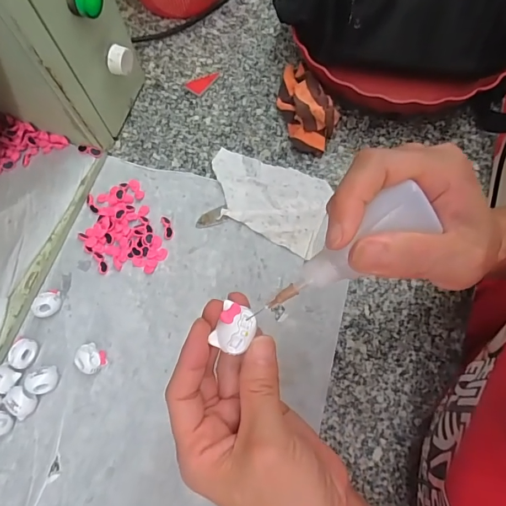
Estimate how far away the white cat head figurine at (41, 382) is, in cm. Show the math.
Edges: (23, 380), (58, 380)
Real span ≈ 3.1 cm
Apparent span = 58 - 23 = 35 px
Focal length ≈ 410 px
Depth = focal length * real span / apparent span = 410 * 3.1 / 35 = 36.3 cm
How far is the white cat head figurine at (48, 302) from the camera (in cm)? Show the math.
Edges: (31, 305), (61, 305)
Real span ≈ 2.8 cm
Apparent span = 61 - 31 = 30 px
Depth = focal length * real span / apparent span = 410 * 2.8 / 30 = 38.3 cm
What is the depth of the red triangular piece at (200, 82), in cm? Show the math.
Edges: (194, 94), (217, 72)
Real span ≈ 3.7 cm
Apparent span = sqrt((217 - 194)^2 + (94 - 72)^2) = 32 px
Depth = focal length * real span / apparent span = 410 * 3.7 / 32 = 47.4 cm
